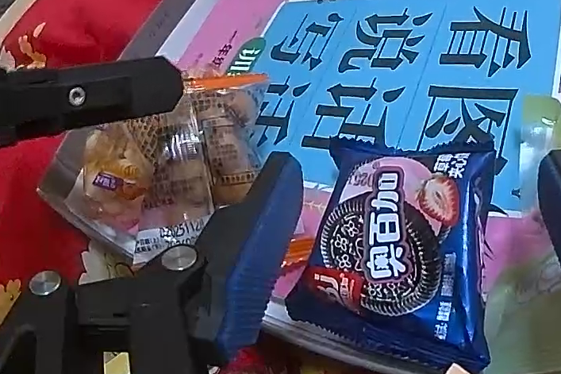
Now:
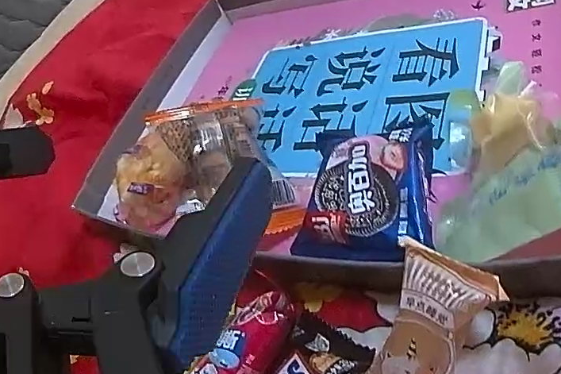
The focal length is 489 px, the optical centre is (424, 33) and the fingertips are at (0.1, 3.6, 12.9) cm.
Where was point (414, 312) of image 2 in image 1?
out of view
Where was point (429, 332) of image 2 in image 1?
out of view
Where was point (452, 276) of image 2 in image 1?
out of view
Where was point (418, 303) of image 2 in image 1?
out of view
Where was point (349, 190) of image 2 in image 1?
[370, 240]
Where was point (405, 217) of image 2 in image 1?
[448, 297]
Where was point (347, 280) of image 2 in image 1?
[360, 367]
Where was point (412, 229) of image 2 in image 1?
[457, 316]
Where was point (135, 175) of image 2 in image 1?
[104, 161]
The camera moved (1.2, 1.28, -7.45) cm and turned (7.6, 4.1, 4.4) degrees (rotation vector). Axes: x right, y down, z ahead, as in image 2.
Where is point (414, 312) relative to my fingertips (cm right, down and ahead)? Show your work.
In image 1: out of view, so can't triangulate
Depth: about 13.4 cm
Right of the camera: about -0.3 cm
Down from the camera: about 8.6 cm
From the fingertips = (right, down, depth) - fingertips = (-0.3, 8.6, 13.4) - (0.1, 3.6, 12.9) = (-0.4, 5.0, 0.5) cm
Is that point where the fingertips would close? no
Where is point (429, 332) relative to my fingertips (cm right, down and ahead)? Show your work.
In image 1: out of view, so can't triangulate
Depth: about 13.0 cm
Right of the camera: about 0.2 cm
Down from the camera: about 9.2 cm
From the fingertips = (right, down, depth) - fingertips = (0.2, 9.2, 13.0) - (0.1, 3.6, 12.9) = (0.1, 5.6, 0.1) cm
Is that point where the fingertips would close? no
